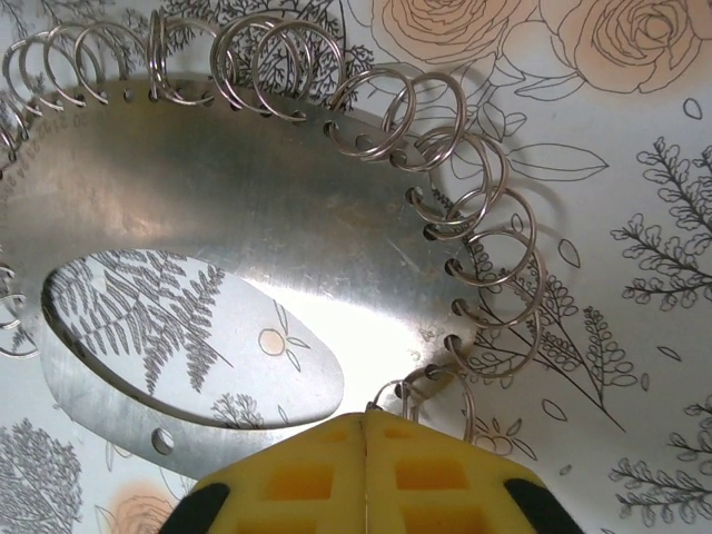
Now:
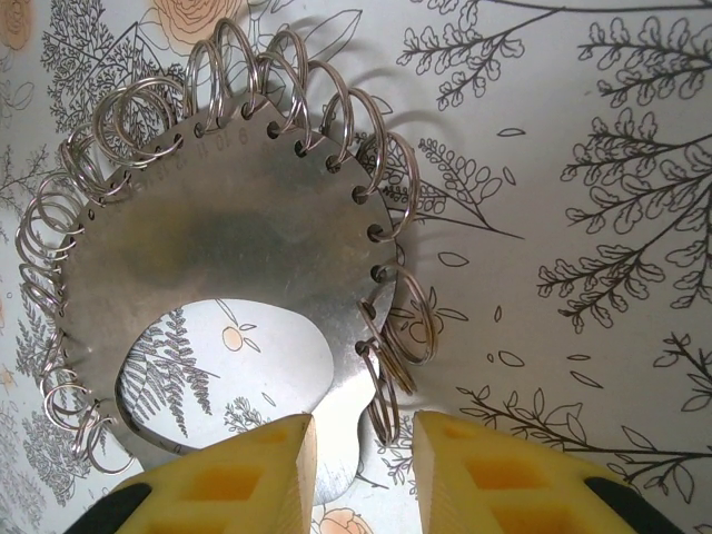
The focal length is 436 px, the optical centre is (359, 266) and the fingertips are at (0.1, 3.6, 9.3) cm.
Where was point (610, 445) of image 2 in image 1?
out of view
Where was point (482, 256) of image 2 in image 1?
[581, 423]
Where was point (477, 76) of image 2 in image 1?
[672, 294]
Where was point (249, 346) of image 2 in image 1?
[289, 359]
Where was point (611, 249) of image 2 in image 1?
[687, 478]
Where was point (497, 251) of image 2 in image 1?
[596, 427]
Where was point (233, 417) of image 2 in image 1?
[226, 408]
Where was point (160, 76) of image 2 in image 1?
[336, 44]
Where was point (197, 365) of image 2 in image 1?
[209, 341]
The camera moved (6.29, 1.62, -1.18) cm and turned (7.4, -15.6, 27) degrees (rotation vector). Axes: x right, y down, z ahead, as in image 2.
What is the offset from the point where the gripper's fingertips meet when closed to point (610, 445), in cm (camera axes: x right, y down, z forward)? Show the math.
Same point in image 1: out of view, so can't triangulate
Depth ≈ 8.2 cm
Right of the camera = (x − centre x) × depth / focal length = (610 − 359) × 8.2 / 436 = 4.7 cm
Down from the camera = (y − centre y) × depth / focal length = (445 − 266) × 8.2 / 436 = 3.4 cm
Offset = (right, down, depth) − fingertips = (4.7, 3.4, 8.2) − (0.1, 3.6, 9.3) = (4.6, -0.2, -1.1) cm
If I closed now, would that point be between the fingertips? maybe
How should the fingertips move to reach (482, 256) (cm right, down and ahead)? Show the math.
Same point in image 1: (581, 423)
Lens distortion: small
With the camera's turn undone = (581, 423) rotated by (-7.4, 15.6, -27) degrees = (855, 346)
Disparity in x = 855 − 482 = 373 px
Pixels from centre = 855 − 359 = 496 px
Depth = (focal length × move right − pixels from centre × move ahead) / disparity = (436 × 6.29 − 496 × (-1.18)) / 373 = (2742.44 − (-585.28)) / 373 = 3327.72 / 373 = 8.9 cm
Right of the camera = (x − centre x) × depth / focal length = (482 − 359) × 8.9 / 436 = 2.5 cm
Down from the camera = (y − centre y) × depth / focal length = (256 − 266) × 8.9 / 436 = -0.2 cm
Offset = (right, down, depth) − fingertips = (2.5, -0.2, 8.9) − (0.1, 3.6, 9.3) = (2.4, -3.8, -0.4) cm
If I closed now, would that point be between the fingertips? no
